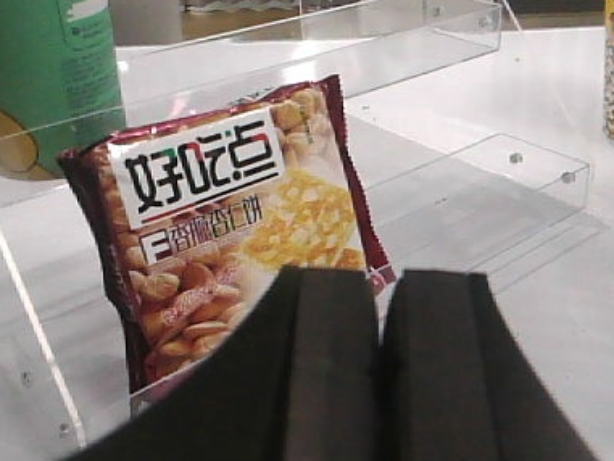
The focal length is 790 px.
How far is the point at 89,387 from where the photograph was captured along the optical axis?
0.40 m

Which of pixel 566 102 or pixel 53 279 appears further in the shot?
pixel 566 102

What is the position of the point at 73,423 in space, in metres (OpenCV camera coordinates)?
(-0.091, 0.075, 0.336)

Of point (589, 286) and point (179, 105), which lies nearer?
point (179, 105)

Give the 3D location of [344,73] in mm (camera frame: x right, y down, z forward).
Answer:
(21, -91, 452)

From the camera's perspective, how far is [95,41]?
0.36 metres

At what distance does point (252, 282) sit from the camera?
37.9cm

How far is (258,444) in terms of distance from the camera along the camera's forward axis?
0.253 feet

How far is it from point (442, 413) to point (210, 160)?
29.0 cm

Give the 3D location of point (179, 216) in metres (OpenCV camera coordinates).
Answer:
(-0.055, -0.006, 0.356)

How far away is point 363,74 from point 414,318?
379 millimetres

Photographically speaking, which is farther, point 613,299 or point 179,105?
point 613,299

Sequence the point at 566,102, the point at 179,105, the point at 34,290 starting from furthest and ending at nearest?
the point at 566,102 > the point at 34,290 > the point at 179,105

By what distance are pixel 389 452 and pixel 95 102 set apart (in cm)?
31.9

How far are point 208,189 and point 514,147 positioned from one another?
32.8 centimetres

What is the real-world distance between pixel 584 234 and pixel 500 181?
88 millimetres

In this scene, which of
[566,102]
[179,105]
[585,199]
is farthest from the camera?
[566,102]

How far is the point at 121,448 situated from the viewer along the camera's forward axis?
7.5cm

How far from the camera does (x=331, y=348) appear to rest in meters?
0.10

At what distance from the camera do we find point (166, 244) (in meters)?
0.35

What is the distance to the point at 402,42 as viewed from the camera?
47.8 centimetres

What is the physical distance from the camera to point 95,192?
1.121ft
